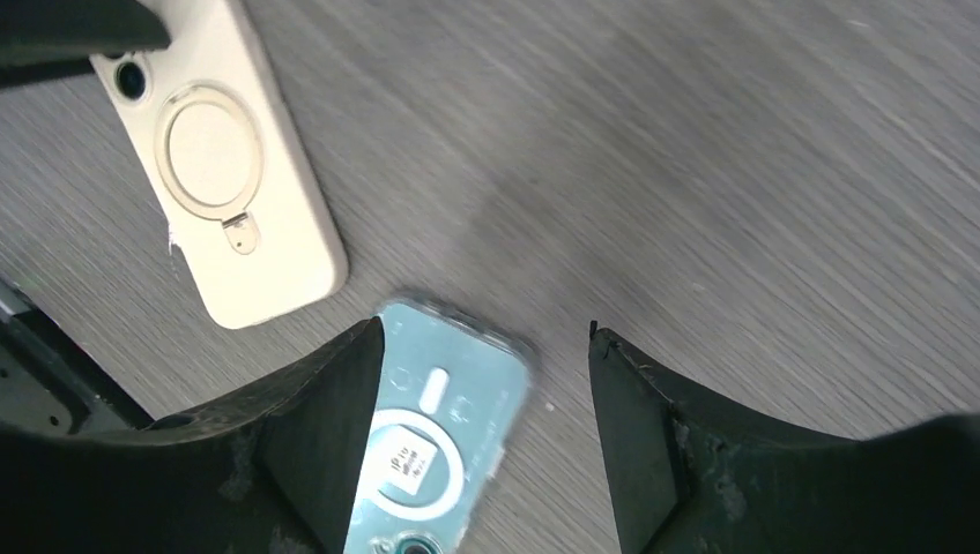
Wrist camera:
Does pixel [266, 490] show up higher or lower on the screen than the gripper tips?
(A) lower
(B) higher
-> (A)
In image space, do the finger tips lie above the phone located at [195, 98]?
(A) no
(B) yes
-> (A)
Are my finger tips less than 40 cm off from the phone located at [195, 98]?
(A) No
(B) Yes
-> (B)
